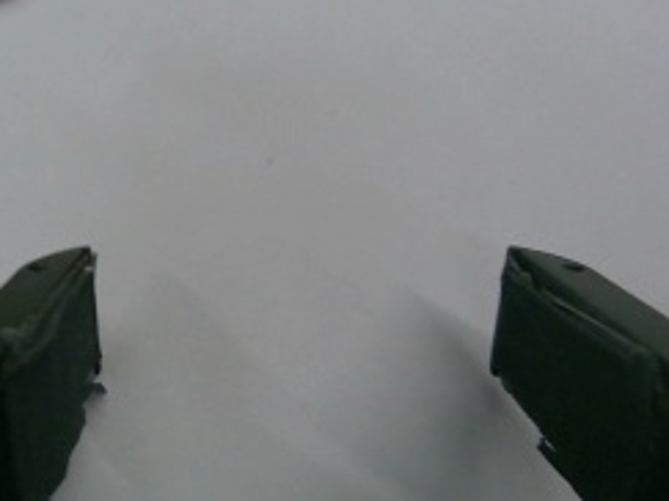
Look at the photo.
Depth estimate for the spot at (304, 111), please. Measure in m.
Around 0.139 m.
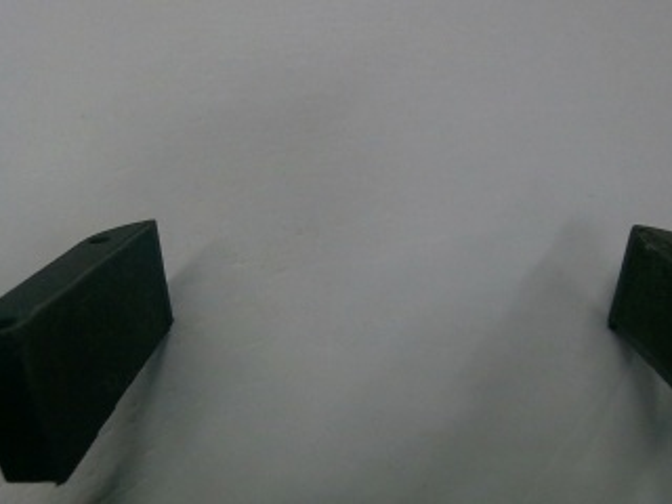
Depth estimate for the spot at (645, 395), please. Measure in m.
Around 0.087 m.
